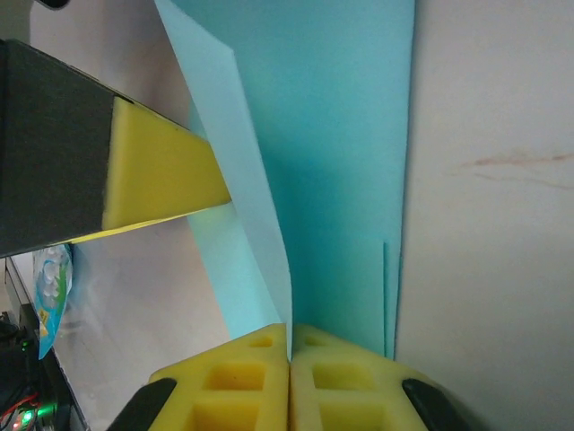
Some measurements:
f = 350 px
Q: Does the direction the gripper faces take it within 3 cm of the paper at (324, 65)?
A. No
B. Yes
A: A. No
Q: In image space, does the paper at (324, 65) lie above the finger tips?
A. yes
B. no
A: A. yes
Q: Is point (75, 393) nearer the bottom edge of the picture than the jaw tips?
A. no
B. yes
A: B. yes
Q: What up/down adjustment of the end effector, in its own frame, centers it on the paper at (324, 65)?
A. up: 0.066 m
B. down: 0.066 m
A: A. up: 0.066 m
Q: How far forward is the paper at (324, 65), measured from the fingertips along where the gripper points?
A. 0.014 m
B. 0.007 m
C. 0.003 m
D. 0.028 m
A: D. 0.028 m
